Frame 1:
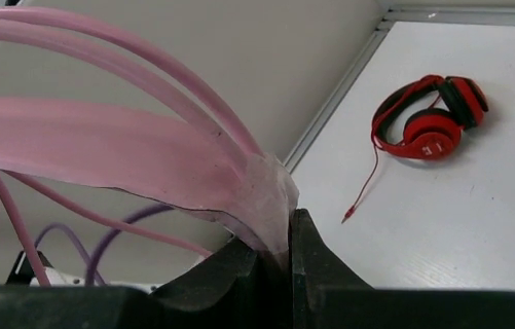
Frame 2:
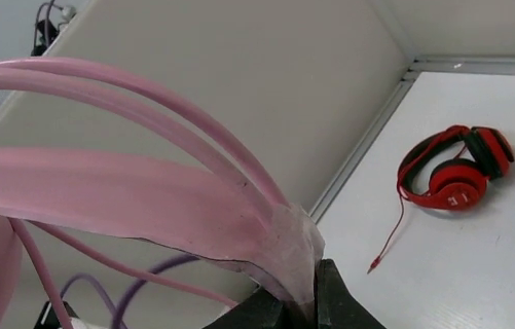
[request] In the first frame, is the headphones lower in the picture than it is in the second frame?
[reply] No.
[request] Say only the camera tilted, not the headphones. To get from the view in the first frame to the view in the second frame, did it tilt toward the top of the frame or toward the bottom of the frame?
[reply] Toward the top of the frame.
